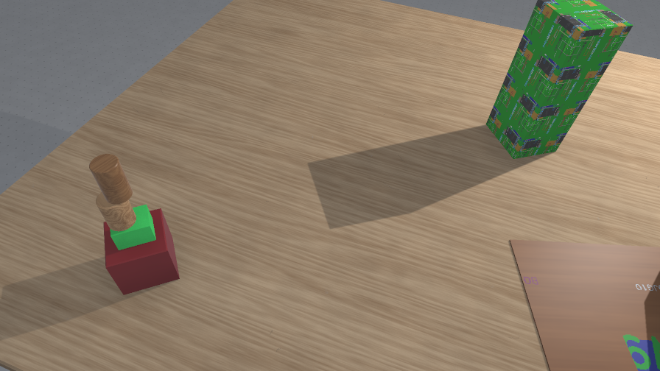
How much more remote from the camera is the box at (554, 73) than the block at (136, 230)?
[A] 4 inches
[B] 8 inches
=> [A]
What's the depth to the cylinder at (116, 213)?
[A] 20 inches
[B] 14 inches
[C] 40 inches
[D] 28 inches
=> [B]
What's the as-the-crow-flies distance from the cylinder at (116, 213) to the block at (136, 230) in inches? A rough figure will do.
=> 1 inch.
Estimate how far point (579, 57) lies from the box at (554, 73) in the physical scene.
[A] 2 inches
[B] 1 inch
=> [B]
